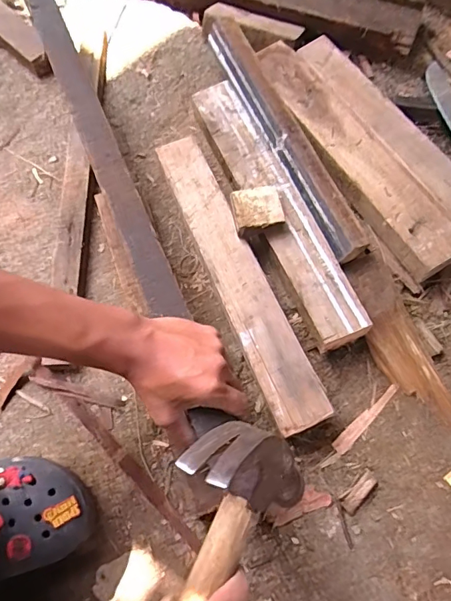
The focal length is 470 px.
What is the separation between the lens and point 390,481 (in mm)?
515

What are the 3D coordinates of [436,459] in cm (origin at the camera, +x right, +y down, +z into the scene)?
(23.6, 17.8, 51.9)

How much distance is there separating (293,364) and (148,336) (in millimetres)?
175

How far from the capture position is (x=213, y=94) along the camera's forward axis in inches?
25.44

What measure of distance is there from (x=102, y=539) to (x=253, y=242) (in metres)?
0.371

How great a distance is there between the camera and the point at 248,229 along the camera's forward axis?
0.542 m

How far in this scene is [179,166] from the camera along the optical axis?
59.4cm

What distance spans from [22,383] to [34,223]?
0.212 metres

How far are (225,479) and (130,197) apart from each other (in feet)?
1.106

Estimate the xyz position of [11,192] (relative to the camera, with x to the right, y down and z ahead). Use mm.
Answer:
(-290, -146, 631)

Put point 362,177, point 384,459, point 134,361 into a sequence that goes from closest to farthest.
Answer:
point 134,361 < point 384,459 < point 362,177

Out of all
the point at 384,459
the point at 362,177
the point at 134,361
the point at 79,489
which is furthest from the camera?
the point at 362,177

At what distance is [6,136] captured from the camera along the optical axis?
669 millimetres

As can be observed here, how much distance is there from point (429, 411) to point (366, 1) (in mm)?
607

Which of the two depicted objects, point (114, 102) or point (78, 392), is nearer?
point (78, 392)

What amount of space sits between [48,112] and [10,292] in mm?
445

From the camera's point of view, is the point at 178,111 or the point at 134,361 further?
the point at 178,111

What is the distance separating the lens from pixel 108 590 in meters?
0.465

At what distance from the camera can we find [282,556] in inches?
18.89

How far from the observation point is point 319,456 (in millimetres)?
525

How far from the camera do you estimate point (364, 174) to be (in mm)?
594

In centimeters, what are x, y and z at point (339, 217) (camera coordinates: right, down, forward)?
(13.4, -9.8, 54.8)

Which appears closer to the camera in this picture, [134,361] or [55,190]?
[134,361]
